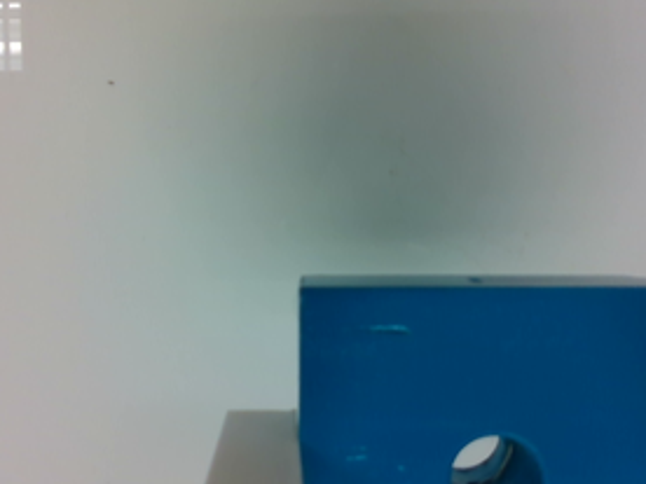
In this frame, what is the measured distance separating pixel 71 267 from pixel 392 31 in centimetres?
12.6

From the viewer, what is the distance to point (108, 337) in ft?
0.747

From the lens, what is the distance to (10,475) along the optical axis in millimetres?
228

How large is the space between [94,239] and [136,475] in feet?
0.252

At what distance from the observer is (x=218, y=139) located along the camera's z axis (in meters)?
0.227

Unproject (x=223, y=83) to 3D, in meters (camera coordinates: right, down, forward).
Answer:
(-0.031, -0.050, 0.226)

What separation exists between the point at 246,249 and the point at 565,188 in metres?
0.103

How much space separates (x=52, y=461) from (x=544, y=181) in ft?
0.592

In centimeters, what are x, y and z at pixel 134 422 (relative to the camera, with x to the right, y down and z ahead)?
(-6.0, 5.8, 22.9)

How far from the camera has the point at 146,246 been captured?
0.227 metres

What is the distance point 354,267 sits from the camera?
230 millimetres

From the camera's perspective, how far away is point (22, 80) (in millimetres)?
224

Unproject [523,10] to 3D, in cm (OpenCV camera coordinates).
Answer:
(6.3, -7.3, 22.9)

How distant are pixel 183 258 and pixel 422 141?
8.5 cm

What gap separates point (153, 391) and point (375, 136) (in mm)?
108

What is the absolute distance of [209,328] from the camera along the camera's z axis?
0.751 feet

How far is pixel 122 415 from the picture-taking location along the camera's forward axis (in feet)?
0.750

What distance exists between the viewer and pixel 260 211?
0.228m
